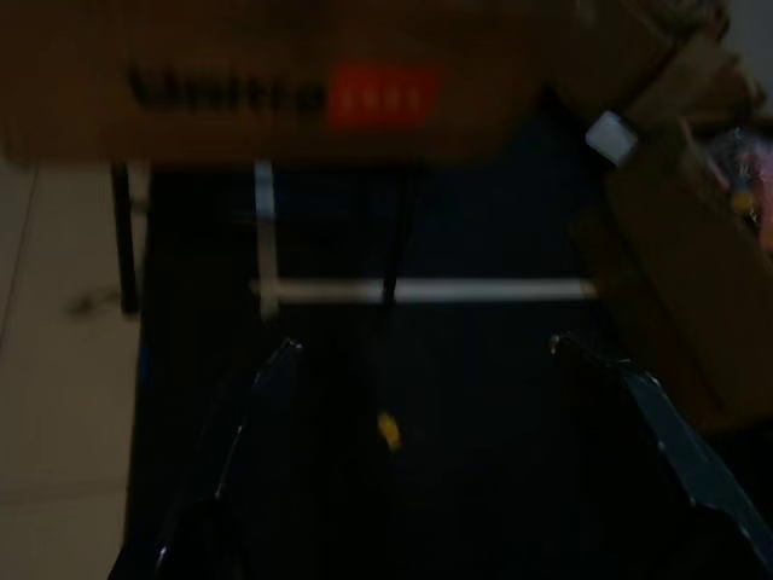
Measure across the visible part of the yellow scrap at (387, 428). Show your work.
Real size: about 6.1 cm
Edges: (382, 412), (395, 451)
Apparent size = sqrt((395 - 382)^2 + (451 - 412)^2) = 41 px
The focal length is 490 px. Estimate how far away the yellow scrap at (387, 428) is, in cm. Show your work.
Depth = focal length * real size / apparent size = 490 * 6.1 / 41 = 72.9 cm
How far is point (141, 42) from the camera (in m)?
0.298
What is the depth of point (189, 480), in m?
0.072
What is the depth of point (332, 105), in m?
0.376
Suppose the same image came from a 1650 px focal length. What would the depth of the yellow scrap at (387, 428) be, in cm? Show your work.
Depth = focal length * real size / apparent size = 1650 * 6.1 / 41 = 245.5 cm
